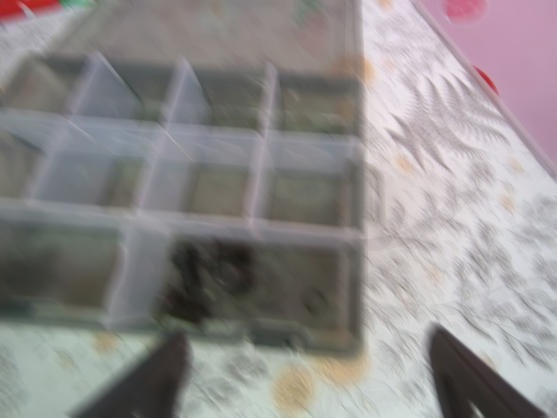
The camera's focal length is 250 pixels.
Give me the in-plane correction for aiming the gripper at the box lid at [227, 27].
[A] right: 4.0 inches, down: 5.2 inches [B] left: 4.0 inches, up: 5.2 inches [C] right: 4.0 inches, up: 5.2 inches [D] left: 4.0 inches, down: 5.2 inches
B
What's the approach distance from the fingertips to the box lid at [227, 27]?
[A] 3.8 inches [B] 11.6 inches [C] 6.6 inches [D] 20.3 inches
B
